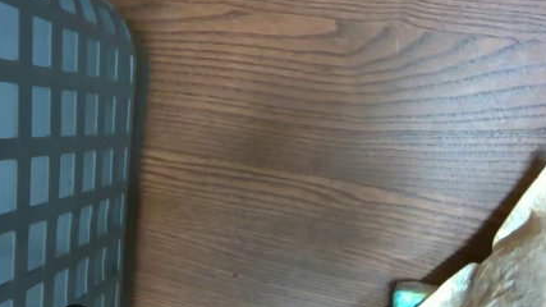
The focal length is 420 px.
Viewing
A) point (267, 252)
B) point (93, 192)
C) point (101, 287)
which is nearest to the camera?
point (93, 192)

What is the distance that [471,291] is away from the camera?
0.27m

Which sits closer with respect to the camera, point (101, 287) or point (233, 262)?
point (101, 287)

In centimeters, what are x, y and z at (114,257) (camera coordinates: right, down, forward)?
(-12.1, 8.0, 32.0)

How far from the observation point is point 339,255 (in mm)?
332

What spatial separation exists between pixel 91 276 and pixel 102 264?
16 millimetres

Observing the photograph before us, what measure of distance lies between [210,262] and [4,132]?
20.3cm

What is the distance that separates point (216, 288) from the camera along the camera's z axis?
359 mm

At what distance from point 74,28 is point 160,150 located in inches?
5.44

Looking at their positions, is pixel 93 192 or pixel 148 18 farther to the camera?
pixel 148 18

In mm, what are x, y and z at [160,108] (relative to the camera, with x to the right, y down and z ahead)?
(-95, -38, 362)

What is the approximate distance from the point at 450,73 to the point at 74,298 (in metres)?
0.31

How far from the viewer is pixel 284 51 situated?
33.5 centimetres

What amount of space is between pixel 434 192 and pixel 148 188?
239 mm

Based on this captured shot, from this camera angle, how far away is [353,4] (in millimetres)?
321

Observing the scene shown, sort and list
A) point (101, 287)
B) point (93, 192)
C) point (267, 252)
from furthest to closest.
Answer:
point (267, 252), point (101, 287), point (93, 192)

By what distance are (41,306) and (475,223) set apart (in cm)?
29.8

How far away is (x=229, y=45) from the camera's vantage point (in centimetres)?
34.5

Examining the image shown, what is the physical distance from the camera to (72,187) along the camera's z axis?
10.05 inches

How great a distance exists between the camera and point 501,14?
0.973 ft

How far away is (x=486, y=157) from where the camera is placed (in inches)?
11.93

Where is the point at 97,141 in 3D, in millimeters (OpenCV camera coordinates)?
(-115, -8, 280)

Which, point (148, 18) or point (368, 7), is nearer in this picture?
point (368, 7)
